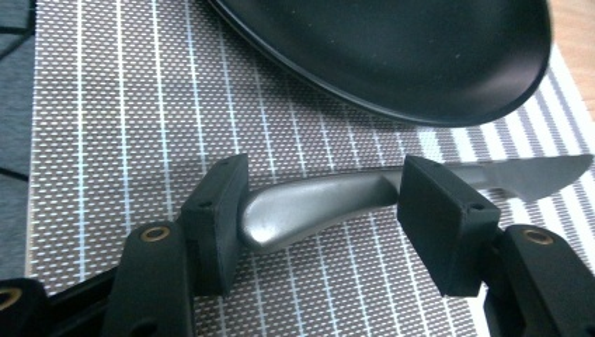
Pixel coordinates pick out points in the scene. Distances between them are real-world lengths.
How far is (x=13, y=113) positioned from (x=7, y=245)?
278 mm

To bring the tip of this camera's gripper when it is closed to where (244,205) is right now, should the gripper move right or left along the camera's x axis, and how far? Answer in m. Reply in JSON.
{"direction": "left", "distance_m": 0.024}

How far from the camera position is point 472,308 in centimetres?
13.0

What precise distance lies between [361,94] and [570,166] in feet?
0.49

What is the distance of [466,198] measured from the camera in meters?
0.07

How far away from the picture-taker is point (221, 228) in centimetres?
7.0

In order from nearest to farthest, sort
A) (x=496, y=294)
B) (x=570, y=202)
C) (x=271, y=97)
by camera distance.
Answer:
(x=496, y=294), (x=271, y=97), (x=570, y=202)

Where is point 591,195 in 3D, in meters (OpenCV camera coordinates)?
(0.175, 0.016, 0.180)

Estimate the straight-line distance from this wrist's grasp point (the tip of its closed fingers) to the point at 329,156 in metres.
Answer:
0.02

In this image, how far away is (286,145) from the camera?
12.4cm

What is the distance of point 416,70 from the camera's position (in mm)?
147

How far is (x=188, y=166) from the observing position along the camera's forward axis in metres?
0.11

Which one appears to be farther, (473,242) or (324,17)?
(324,17)

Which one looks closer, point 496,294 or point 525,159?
point 496,294

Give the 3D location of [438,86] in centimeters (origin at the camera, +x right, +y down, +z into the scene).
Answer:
(6.5, -3.8, 14.1)

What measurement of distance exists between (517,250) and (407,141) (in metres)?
0.09

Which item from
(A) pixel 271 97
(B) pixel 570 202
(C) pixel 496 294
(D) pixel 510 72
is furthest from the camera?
(B) pixel 570 202

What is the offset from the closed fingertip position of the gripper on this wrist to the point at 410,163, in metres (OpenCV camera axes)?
(0.025, -0.009, -0.019)

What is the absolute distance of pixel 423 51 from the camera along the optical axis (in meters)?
0.15

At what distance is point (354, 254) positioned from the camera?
4.69 inches

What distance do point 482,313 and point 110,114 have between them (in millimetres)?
168

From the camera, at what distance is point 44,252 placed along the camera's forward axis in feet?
0.29

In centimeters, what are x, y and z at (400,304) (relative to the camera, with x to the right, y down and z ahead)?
(4.0, 5.3, 11.9)

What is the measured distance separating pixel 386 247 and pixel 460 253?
0.174 ft

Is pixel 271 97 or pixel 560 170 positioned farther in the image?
pixel 560 170

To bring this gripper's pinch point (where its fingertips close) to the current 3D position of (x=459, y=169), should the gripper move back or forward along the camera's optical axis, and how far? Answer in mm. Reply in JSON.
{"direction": "forward", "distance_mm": 20}

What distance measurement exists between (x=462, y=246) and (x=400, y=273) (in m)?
0.06
